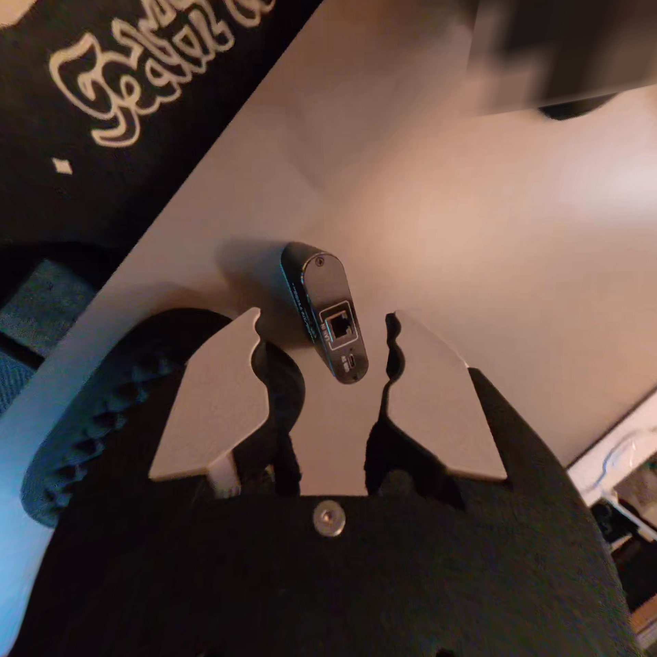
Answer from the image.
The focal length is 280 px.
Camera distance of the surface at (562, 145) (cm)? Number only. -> 19.7
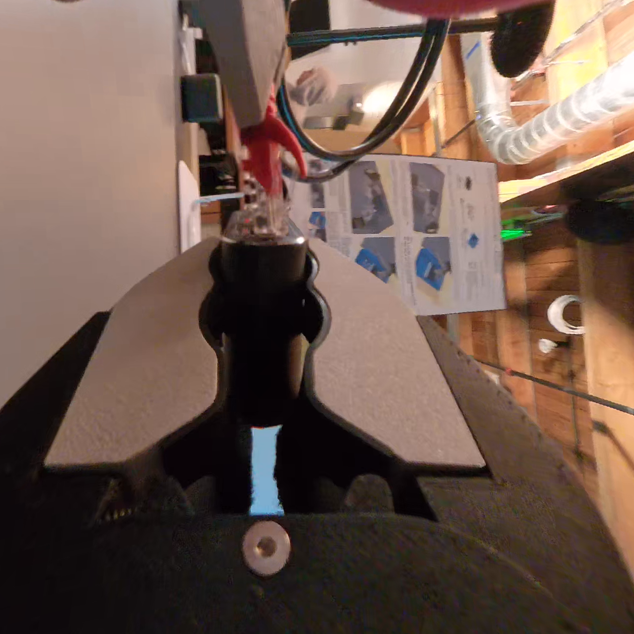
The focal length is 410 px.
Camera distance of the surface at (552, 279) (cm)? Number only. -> 408.3
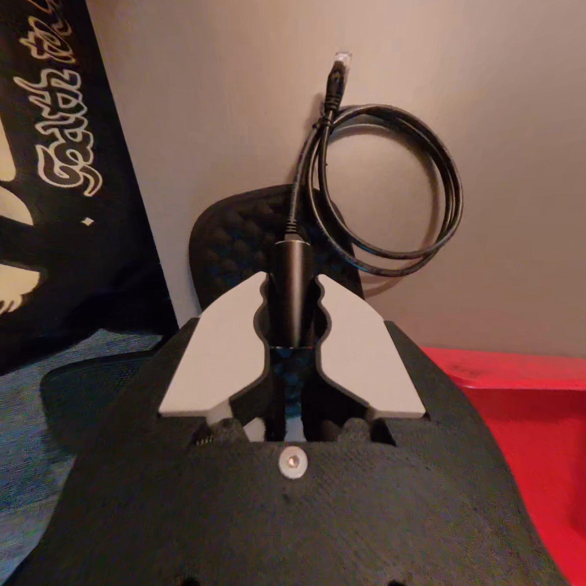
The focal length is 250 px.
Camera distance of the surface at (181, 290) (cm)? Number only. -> 19.5
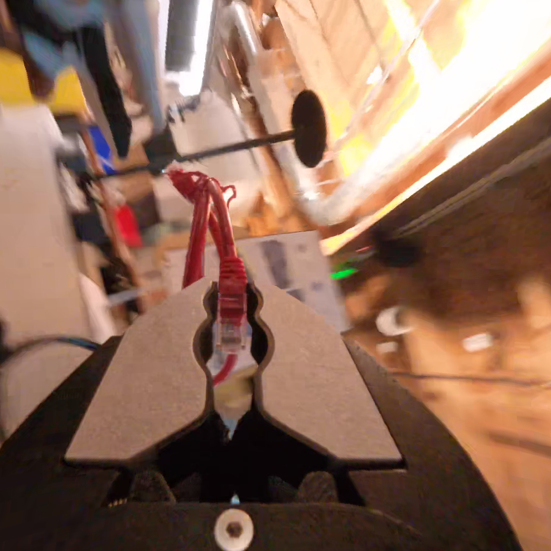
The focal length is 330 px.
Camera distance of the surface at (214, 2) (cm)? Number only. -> 80.6
